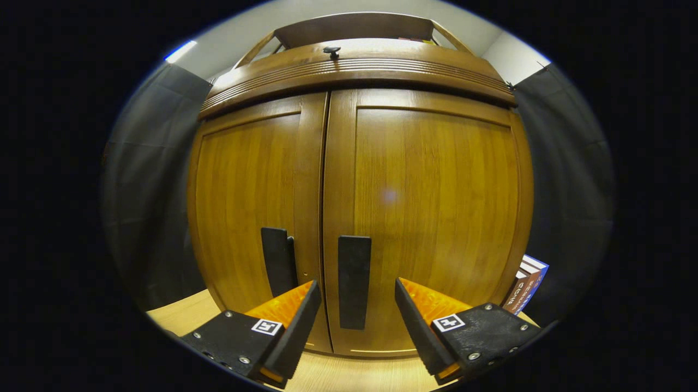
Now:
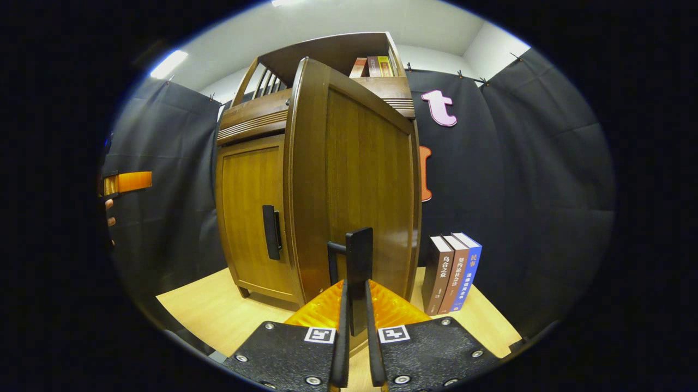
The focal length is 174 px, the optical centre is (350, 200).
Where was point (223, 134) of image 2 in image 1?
[208, 104]
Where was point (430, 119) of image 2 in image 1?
hidden
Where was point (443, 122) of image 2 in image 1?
hidden
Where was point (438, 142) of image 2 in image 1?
hidden
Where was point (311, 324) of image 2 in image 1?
on the gripper
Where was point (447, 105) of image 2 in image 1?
hidden
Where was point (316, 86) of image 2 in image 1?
moved
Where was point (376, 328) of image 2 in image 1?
on the gripper
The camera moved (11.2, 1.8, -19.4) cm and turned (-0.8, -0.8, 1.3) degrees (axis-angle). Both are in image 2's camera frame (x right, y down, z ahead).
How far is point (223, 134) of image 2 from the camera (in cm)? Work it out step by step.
Same point in image 1: (208, 104)
Lens distortion: too large to triangulate
Estimated depth ≈ 39.5 cm
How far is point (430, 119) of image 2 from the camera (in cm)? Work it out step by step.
Same point in image 1: hidden, so can't triangulate
Estimated depth ≈ 78.1 cm
